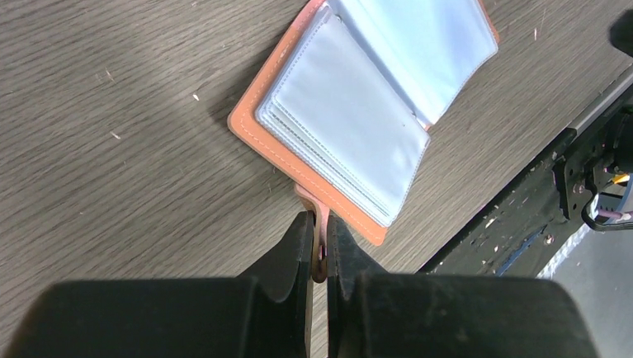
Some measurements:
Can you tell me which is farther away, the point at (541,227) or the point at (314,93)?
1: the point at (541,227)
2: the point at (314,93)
1
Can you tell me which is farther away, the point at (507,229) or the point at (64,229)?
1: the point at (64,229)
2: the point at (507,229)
2
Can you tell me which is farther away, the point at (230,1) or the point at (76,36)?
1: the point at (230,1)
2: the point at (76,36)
1
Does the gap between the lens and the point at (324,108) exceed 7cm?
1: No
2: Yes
2
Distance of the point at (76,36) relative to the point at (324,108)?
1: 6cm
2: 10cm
2
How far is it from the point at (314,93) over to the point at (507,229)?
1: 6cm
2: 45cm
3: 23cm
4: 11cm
3
